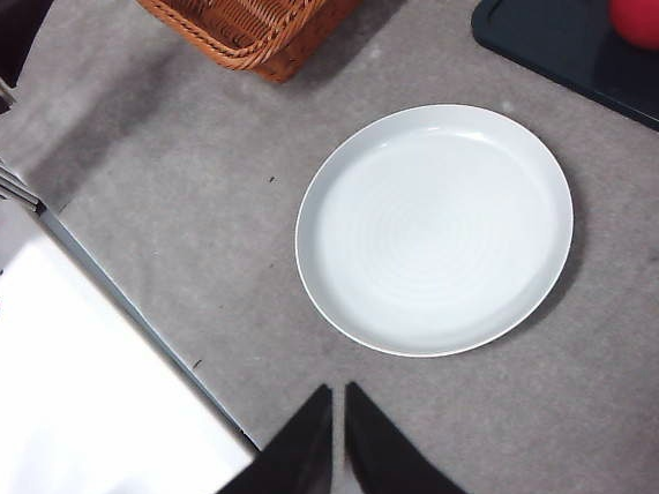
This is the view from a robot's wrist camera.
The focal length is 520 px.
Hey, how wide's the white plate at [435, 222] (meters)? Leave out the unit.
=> 0.185
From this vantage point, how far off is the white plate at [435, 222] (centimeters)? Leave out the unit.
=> 36.6
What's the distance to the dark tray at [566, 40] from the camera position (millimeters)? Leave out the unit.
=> 380
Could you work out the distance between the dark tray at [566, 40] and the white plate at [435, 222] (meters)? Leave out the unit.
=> 0.165
